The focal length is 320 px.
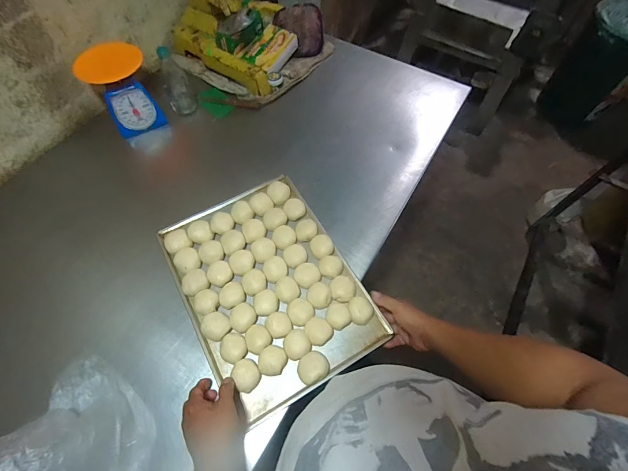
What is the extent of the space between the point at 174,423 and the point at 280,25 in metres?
1.10

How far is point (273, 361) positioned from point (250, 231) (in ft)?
0.90

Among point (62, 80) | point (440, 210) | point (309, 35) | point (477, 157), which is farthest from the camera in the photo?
point (477, 157)

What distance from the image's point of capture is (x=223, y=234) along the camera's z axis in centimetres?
71.0

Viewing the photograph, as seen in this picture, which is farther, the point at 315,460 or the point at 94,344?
the point at 94,344

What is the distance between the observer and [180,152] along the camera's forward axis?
975 millimetres

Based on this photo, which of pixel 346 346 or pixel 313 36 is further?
pixel 313 36

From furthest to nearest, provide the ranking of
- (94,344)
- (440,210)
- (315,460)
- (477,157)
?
(477,157)
(440,210)
(94,344)
(315,460)

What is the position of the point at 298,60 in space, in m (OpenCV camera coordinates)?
(-0.050, -0.551, 1.016)

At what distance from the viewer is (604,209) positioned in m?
1.49

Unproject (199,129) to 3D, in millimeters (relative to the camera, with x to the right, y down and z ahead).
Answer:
(-339, -315, 952)

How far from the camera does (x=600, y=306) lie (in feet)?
4.72

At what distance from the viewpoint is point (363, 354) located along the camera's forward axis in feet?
2.02

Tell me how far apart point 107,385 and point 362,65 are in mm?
1077

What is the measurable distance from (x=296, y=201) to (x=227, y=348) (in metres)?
0.35

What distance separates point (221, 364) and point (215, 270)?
18.3 centimetres

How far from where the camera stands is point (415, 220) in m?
1.57

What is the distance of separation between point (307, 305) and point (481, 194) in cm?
144.8

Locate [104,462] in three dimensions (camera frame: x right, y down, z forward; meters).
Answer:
(-0.317, 0.342, 0.486)

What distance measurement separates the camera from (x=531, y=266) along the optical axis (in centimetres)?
136.5

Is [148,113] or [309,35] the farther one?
[309,35]

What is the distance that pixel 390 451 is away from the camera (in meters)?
0.27

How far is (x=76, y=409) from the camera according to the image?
0.56m
